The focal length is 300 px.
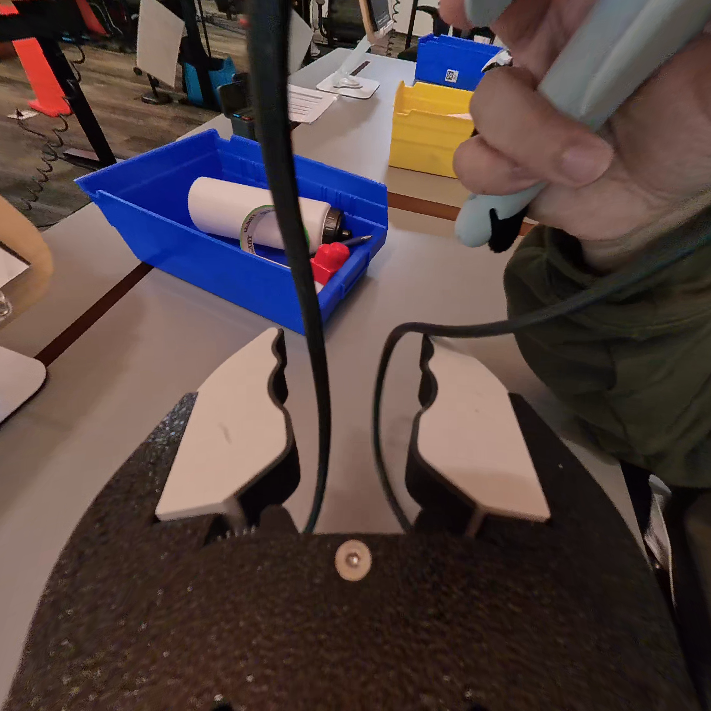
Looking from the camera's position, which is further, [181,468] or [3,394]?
[3,394]

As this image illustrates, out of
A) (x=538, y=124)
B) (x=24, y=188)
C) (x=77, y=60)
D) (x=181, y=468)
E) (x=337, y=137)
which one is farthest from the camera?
(x=77, y=60)

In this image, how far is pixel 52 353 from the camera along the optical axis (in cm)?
31.0

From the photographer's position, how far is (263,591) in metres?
0.045

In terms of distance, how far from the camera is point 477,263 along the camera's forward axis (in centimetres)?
47.6

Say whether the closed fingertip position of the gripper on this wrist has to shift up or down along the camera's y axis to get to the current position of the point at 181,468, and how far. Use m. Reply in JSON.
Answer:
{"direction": "down", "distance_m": 0.036}

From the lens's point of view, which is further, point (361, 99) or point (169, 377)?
point (361, 99)

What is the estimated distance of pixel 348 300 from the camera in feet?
1.310

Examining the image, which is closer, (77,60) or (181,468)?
(181,468)

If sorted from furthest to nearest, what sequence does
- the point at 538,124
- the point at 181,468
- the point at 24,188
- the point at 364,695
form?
the point at 24,188 → the point at 538,124 → the point at 181,468 → the point at 364,695

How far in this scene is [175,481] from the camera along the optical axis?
65 millimetres

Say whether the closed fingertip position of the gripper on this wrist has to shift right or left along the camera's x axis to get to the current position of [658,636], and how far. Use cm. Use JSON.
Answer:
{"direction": "right", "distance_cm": 4.5}

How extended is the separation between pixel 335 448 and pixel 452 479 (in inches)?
8.93

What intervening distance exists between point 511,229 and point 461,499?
127 millimetres

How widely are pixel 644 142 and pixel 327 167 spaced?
0.374 metres

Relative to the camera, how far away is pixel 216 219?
0.400 metres

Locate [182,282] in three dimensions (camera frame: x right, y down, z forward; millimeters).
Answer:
(-225, -95, 389)

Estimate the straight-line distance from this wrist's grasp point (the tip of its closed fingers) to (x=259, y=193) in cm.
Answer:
34.9

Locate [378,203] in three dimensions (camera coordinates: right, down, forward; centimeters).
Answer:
(3.1, -20.3, 40.0)

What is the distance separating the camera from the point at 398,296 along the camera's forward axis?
0.413 m

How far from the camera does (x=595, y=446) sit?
1.011 feet

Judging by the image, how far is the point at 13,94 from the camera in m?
2.408

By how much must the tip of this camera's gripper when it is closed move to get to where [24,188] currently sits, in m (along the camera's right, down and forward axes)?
(-1.856, -0.925, 1.529)

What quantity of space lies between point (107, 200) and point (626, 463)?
61.1 cm

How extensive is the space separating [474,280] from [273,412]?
439 millimetres

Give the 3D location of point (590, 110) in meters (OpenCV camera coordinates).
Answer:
(0.049, -0.051, 0.062)

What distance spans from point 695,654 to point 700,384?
19.5 cm
